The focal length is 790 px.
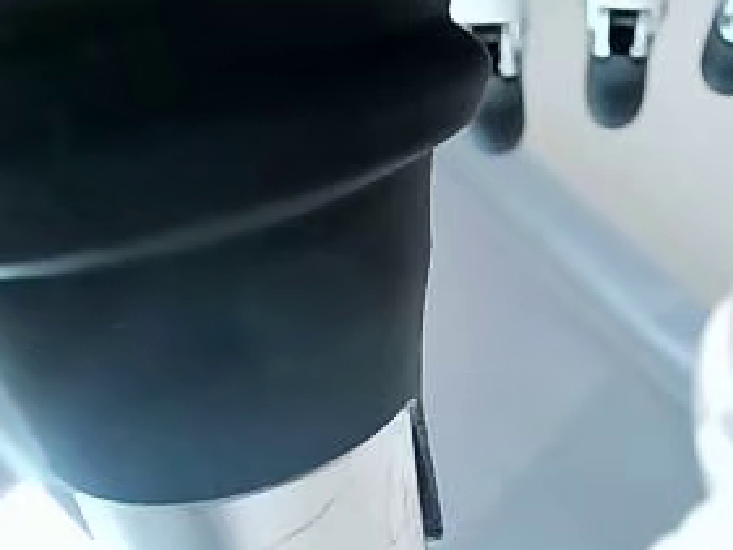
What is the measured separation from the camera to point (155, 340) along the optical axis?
0.060m

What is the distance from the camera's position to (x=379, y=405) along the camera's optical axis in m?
0.067

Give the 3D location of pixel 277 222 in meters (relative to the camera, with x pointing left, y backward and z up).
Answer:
(0.006, -0.057, 0.004)

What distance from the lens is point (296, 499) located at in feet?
0.215

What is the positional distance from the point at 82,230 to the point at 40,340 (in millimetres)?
12

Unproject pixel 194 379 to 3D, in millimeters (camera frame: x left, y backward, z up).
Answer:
(12, -61, -8)

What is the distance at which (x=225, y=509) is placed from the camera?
6.5 cm

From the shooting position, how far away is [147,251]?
0.180 feet

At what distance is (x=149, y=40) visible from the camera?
0.051 meters

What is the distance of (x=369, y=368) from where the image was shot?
0.213 ft

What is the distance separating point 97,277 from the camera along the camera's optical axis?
0.189 feet

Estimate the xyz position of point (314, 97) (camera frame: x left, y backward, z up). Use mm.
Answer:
(3, -55, 12)

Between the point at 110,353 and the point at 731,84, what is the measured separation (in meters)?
0.168

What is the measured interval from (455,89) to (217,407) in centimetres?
3.0

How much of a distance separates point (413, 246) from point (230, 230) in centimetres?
1.8

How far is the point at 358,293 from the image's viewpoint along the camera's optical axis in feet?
0.204
